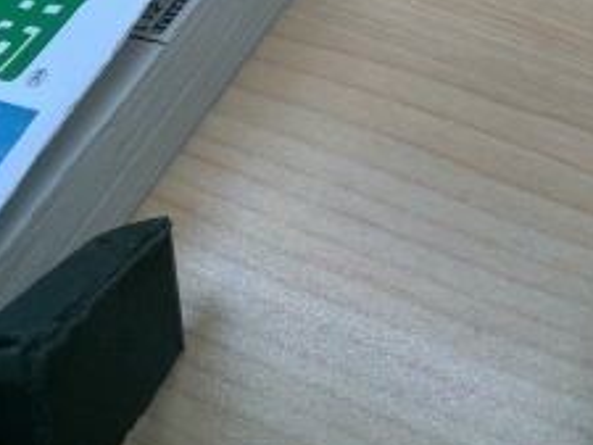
### What's the camera-distance offset of the point at (378, 275) beyond the point at (162, 269)?
0.8 inches

### What's the camera-distance offset of the point at (362, 82) beyond the point at (320, 359)?
1.0 inches

### Depth of the point at (201, 172) from the viewer?
4.7 inches

### Compute the norm of the vector from the point at (162, 269) to the point at (362, 82).
2.5 inches

### Please tell me the depth of the point at (433, 148) as seen from the camera.
4.6 inches

### The point at (233, 196): less than 10 inches from camera? Write 1 for yes and 0 for no.
1

### Can you measure the point at (433, 148) to the point at (201, 172)?
1.9 inches

